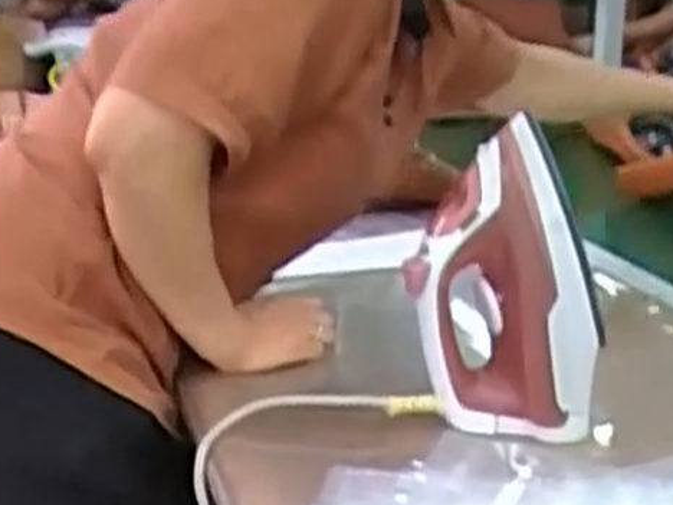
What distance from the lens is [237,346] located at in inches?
37.66

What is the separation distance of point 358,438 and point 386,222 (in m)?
0.631

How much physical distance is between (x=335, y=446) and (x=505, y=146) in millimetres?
262

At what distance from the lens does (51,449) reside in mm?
779

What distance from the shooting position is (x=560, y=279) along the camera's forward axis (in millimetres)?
807

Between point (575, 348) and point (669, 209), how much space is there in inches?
38.26

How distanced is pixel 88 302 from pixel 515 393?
341 millimetres

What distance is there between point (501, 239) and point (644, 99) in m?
0.783

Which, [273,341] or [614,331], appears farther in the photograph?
[614,331]

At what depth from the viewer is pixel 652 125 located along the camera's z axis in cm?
200.3

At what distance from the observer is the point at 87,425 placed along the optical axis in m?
0.787

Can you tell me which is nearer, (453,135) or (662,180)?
(662,180)

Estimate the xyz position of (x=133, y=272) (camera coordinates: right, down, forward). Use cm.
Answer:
(-16.0, 1.6, 86.3)

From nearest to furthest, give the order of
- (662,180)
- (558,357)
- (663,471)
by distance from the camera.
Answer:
1. (663,471)
2. (558,357)
3. (662,180)

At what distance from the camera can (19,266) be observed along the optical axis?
0.841 metres

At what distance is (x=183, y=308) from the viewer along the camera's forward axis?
0.888m

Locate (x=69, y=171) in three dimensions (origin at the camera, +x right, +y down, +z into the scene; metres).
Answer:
(-0.198, -0.060, 0.812)

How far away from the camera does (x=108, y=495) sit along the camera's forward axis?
0.787 m

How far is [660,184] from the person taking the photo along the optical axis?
161.6 centimetres

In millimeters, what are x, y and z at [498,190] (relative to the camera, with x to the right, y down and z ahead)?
(120, -46, 845)

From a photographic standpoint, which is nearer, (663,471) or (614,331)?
(663,471)

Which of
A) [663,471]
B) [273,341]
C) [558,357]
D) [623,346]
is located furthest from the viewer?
[623,346]

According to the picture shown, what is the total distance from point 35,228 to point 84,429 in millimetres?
159
